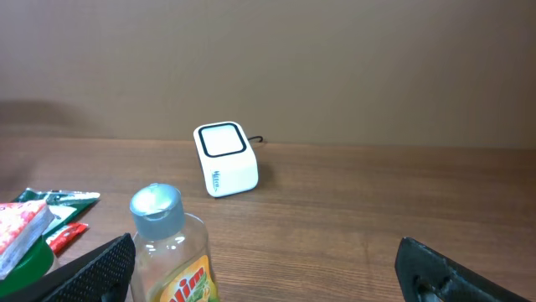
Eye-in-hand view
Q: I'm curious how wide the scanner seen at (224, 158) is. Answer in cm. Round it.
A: 9 cm
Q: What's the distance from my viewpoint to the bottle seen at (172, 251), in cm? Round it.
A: 18 cm
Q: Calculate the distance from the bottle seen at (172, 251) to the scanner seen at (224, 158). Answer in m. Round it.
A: 0.28 m
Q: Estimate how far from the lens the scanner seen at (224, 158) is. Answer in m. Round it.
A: 0.45 m
